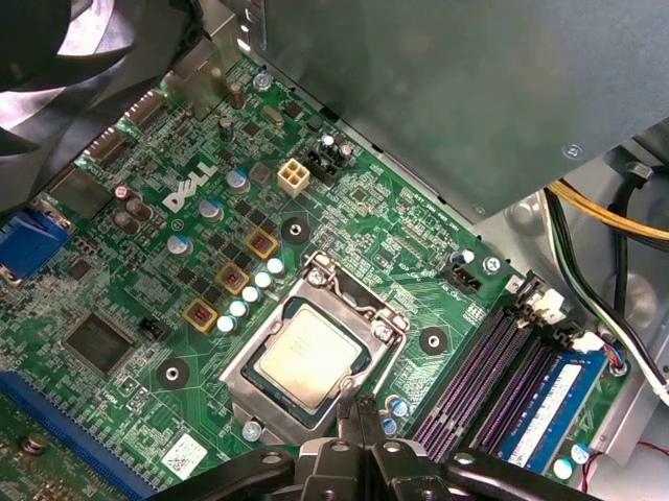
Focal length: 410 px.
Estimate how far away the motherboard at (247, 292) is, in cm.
16.3
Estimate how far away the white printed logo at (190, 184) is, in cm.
17.3
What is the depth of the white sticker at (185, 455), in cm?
15.1
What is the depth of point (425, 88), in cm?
14.5
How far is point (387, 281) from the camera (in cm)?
17.9
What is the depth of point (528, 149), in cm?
13.7
